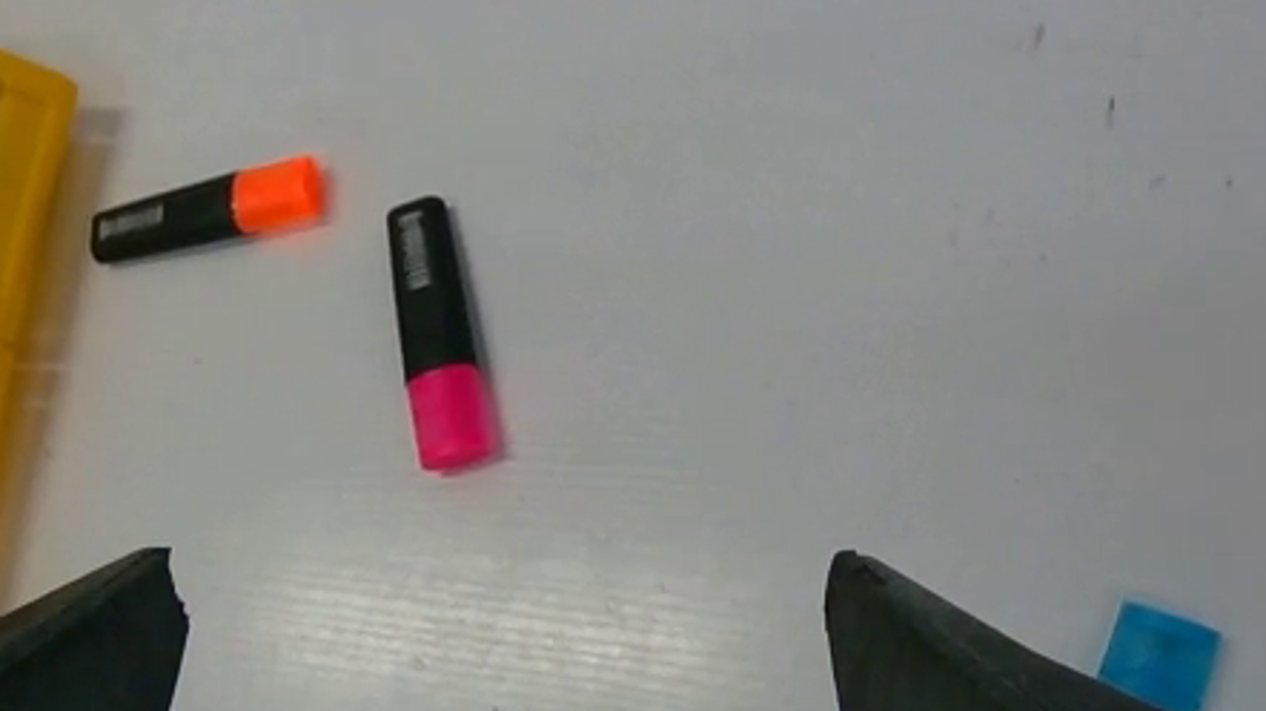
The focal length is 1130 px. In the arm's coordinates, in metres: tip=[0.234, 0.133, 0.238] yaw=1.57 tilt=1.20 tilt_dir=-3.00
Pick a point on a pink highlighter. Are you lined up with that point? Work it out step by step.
Pink highlighter: at (451, 402)
Going straight down, the gripper lands at: (769, 700)
Gap right in the image ≈ -0.102 m
Gap up in the image ≈ 0.102 m
Image right, in the arm's axes = (cos(yaw), sin(yaw)) = (cos(1.57), sin(1.57)) = (0.001, 1.000)
Image up, in the arm's axes = (-sin(yaw), cos(yaw)) = (-1.000, 0.001)
Move = gap right × image right + gap up × image up = -0.102 × (0.001, 1.000) + 0.102 × (-1.000, 0.001) = (-0.102, -0.102) m
New position = tip + move = (0.234, 0.133) + (-0.102, -0.102) = (0.132, 0.031) m
Distance to move = √((-0.102)² + (-0.102)²) = 0.144 m
Lined up (within 0.02 m)? 0.144 ≥ 0.02, so no
